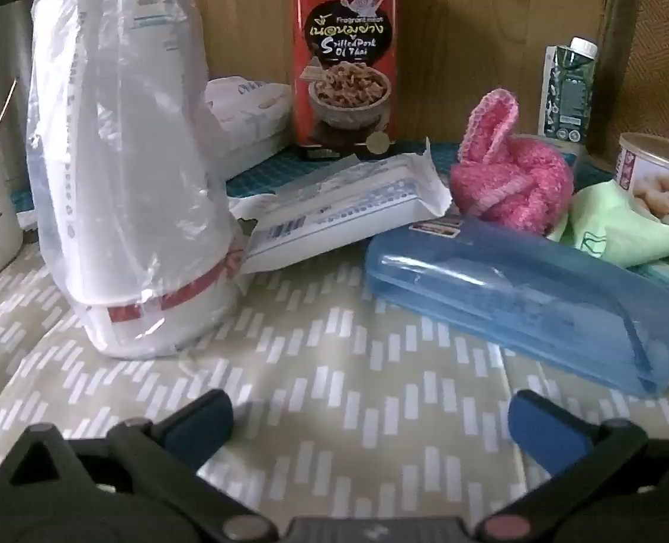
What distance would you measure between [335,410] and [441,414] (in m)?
0.037

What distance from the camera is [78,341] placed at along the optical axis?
0.185 metres

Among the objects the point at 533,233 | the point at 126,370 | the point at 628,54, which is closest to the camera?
the point at 126,370

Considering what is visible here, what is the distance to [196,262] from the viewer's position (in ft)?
0.561

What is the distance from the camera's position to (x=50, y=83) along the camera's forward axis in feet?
0.408

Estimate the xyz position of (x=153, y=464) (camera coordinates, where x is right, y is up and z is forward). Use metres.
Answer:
(-0.036, -0.037, 0.076)

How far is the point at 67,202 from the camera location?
144 mm

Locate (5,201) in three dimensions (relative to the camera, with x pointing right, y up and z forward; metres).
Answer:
(-0.239, 0.053, 0.249)

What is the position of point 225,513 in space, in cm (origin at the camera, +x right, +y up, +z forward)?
(-1.9, -3.9, 6.3)

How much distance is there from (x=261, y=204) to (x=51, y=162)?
0.533ft

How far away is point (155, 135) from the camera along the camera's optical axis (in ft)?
0.476

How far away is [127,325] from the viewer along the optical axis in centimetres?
16.3

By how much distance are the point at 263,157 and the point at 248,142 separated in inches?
1.04

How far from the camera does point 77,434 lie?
0.139 meters

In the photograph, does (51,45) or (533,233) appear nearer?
(51,45)

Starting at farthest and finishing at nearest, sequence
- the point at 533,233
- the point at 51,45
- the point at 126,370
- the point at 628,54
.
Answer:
the point at 628,54, the point at 533,233, the point at 126,370, the point at 51,45

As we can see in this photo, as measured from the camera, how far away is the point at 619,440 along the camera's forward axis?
7.4 cm

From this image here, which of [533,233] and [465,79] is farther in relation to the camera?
[465,79]

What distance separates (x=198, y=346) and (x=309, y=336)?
48 millimetres

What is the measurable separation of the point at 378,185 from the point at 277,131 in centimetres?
20.8

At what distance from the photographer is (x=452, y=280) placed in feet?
0.555

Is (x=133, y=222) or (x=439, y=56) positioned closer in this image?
(x=133, y=222)

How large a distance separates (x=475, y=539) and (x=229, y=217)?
0.168 metres
